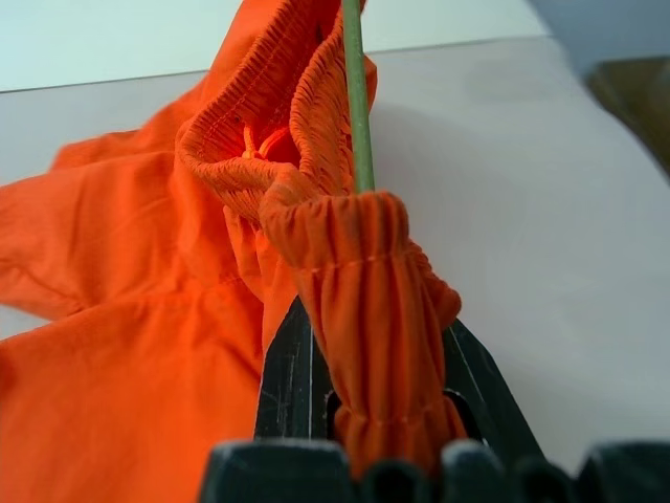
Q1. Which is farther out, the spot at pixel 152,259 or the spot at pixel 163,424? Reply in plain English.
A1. Between the spot at pixel 152,259 and the spot at pixel 163,424, the greater distance from the camera belongs to the spot at pixel 152,259.

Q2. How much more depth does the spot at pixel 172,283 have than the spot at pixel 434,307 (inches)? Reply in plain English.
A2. Along the optical axis, the spot at pixel 172,283 lies beyond the spot at pixel 434,307 by 6.2 inches.

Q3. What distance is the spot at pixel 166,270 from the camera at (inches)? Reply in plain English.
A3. By my estimate, the spot at pixel 166,270 is 9.0 inches from the camera.

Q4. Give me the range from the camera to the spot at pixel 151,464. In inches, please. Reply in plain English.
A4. The range from the camera to the spot at pixel 151,464 is 7.0 inches.

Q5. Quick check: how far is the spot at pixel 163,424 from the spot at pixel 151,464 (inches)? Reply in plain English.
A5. The 3D distance between the spot at pixel 163,424 and the spot at pixel 151,464 comes to 0.6 inches.

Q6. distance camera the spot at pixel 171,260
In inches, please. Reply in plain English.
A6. The camera sees the spot at pixel 171,260 at a depth of 9.1 inches.

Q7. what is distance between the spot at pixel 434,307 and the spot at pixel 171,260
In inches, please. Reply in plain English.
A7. Measured in 3D, the distance from the spot at pixel 434,307 to the spot at pixel 171,260 is 7.7 inches.

